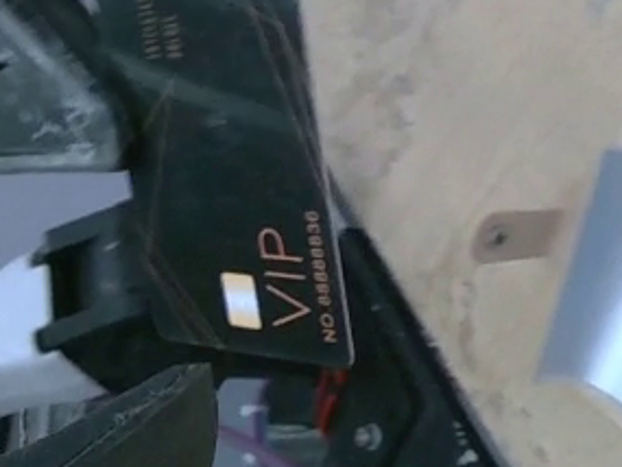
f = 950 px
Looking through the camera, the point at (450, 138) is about 18.2 inches away.
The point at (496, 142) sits 16.8 inches from the camera.
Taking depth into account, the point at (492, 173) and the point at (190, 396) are 12.4 inches apart.
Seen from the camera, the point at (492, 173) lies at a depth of 16.9 inches.
